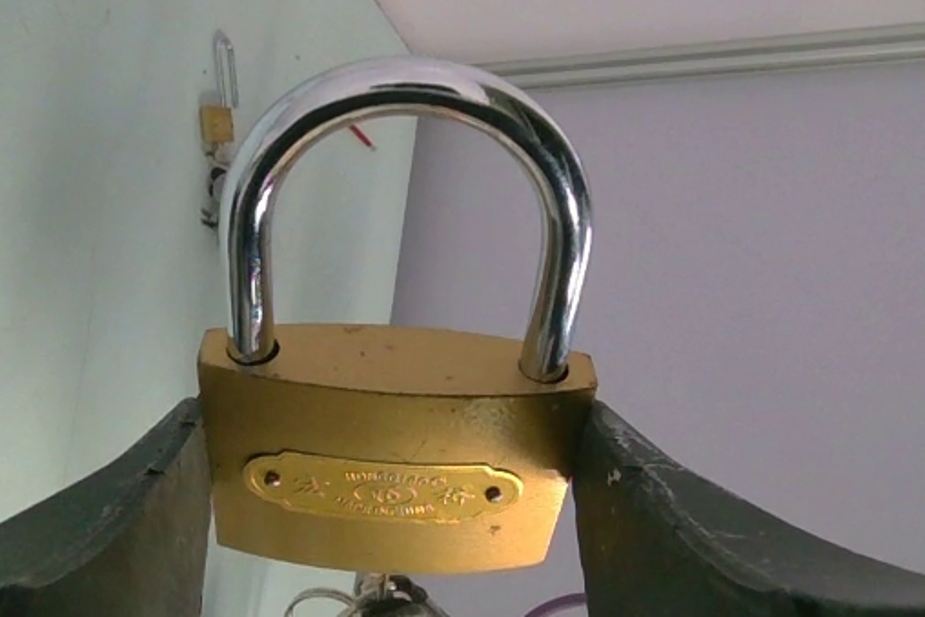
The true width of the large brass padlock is 5.5 cm.
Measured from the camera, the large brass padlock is 12.9 cm away.
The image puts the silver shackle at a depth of 10.8 cm.
